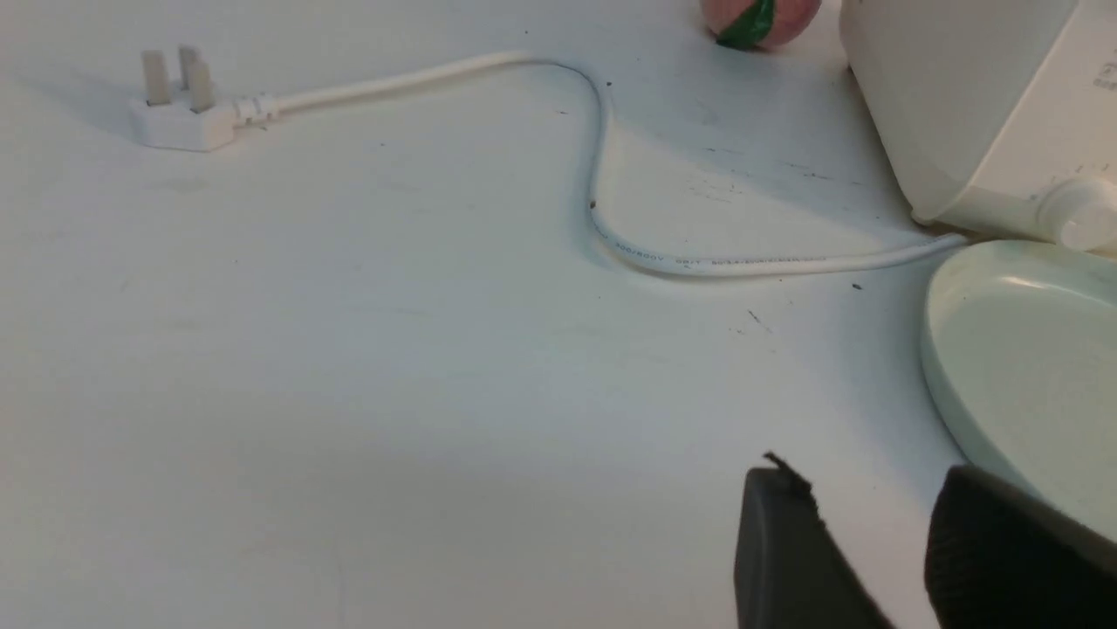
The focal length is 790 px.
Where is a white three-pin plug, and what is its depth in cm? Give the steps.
Position in the image: (184, 119)
Opposite edges: (199, 150), (208, 66)
Size in pixels = √((208 − 199)² + (150 − 66)²) = 84 px
Real size ≈ 3.6 cm
Depth = focal length × real size ÷ size in pixels = 790 × 3.6 ÷ 84 = 33.9 cm
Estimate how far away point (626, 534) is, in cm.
24.2
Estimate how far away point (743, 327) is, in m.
0.323
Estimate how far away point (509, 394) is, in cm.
26.9
